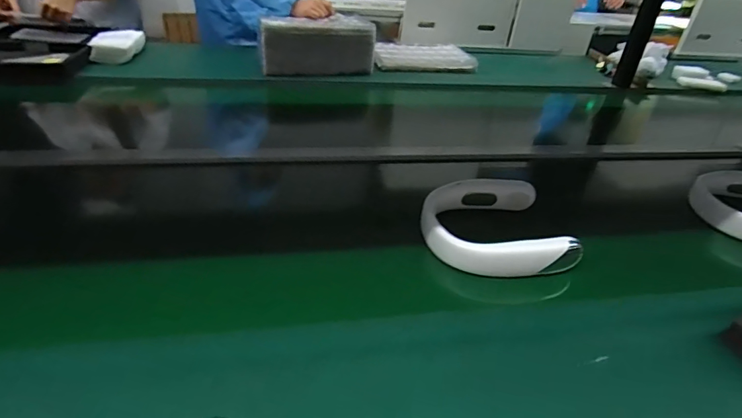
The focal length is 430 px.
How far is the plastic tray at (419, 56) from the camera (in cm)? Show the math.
Edges: (374, 56), (476, 59)
Real size ≈ 33.4 cm
Size in pixels = √((476 - 374)² + (59 - 56)²) = 102 px
Distance = focal length × real size / size in pixels = 430 × 33.4 / 102 = 140.8 cm
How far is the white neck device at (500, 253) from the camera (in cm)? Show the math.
Edges: (421, 233), (580, 241)
Real size ≈ 23.3 cm
Size in pixels = √((580 - 421)² + (241 - 233)²) = 159 px
Distance = focal length × real size / size in pixels = 430 × 23.3 / 159 = 63.0 cm
